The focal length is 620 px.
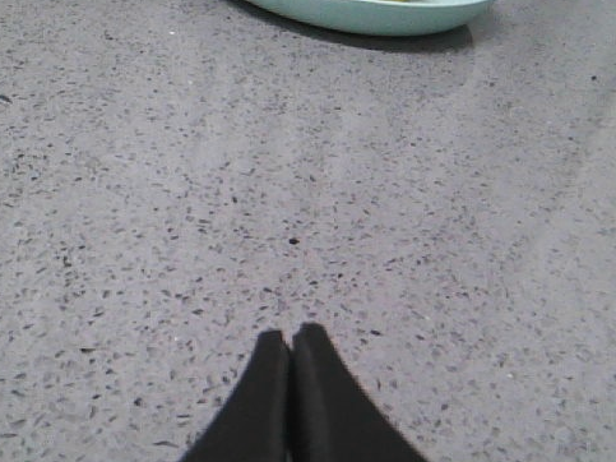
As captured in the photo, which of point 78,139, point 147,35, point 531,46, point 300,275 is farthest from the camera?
point 531,46

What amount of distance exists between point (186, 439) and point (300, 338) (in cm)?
5.3

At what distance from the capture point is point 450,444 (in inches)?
6.16

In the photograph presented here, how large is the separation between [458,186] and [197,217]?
0.105m

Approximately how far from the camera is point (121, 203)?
0.663ft

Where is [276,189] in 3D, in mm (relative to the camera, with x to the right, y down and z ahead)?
(-11, -15, 223)

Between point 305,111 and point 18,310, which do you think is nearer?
point 18,310

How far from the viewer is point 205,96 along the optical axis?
10.45 inches

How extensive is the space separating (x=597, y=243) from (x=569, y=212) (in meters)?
0.017

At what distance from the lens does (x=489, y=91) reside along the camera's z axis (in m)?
0.319

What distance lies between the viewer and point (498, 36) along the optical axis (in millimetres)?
382

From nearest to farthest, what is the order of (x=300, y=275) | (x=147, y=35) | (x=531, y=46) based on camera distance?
(x=300, y=275)
(x=147, y=35)
(x=531, y=46)

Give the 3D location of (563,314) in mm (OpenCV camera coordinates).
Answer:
(80, 26, 200)

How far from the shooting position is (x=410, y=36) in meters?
0.342

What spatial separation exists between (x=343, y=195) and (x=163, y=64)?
115 millimetres

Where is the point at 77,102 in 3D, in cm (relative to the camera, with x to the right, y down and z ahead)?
(-9.1, -5.0, 24.3)

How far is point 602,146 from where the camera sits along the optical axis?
294 mm

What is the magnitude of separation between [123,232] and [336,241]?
0.068m

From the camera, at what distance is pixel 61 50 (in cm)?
27.4

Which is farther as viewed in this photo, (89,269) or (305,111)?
(305,111)

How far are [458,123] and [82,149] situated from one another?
16.4cm

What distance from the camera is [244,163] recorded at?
232mm

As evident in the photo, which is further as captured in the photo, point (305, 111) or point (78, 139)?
point (305, 111)
